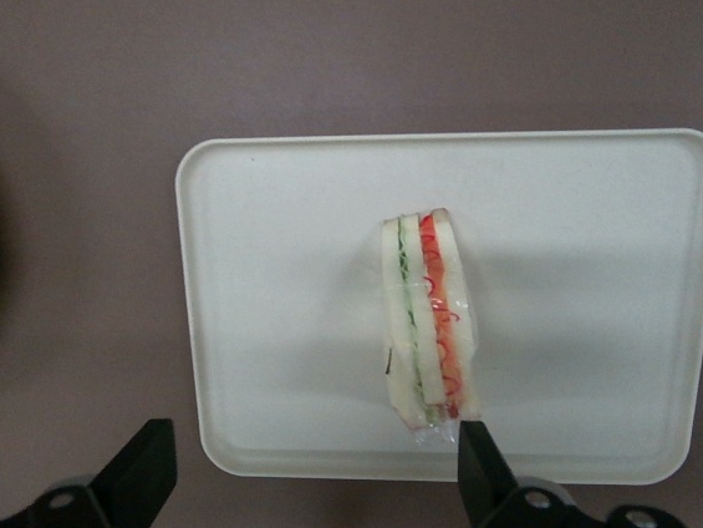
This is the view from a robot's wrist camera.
pixel of the cream tray - (576, 242)
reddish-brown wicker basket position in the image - not in frame
